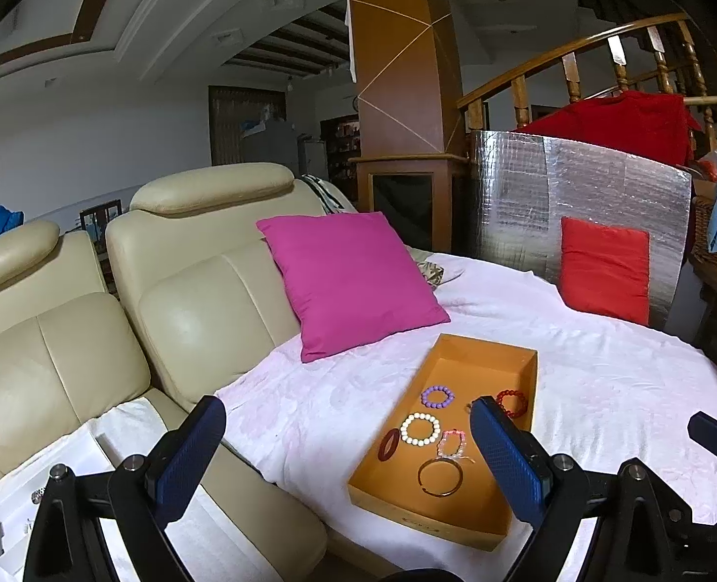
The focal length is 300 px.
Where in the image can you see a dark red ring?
[388,445]

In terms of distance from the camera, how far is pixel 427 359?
1.706 feet

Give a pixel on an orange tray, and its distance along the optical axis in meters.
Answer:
(475,355), 0.556 meters

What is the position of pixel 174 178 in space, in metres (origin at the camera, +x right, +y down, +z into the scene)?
(-0.484, -0.311, 0.666)

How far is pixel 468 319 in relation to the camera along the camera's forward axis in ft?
2.587

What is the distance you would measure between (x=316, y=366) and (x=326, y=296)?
14.9 cm

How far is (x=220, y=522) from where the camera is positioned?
28.3 cm

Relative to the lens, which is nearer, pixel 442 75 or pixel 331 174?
pixel 442 75

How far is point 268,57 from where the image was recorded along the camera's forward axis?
127.93 inches

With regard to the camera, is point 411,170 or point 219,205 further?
point 411,170

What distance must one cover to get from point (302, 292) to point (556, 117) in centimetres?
118.7

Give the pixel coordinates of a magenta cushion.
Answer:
(351, 281)

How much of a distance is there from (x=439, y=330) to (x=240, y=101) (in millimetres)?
4762

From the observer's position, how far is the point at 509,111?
137.67 inches

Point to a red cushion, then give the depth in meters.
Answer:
(606,276), 0.831 meters

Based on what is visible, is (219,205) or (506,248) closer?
(219,205)

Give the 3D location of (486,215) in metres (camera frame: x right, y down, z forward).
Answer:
(0.559, -0.335, 1.218)

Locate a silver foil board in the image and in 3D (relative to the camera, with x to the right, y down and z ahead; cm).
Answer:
[593, 192], at (92.9, -41.0, 89.2)

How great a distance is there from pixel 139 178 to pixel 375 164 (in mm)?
3432

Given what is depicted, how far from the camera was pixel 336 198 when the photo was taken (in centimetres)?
114.9

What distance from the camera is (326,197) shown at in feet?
3.629

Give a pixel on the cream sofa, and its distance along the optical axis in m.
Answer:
(188, 291), 0.597 m

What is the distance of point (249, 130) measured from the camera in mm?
3937
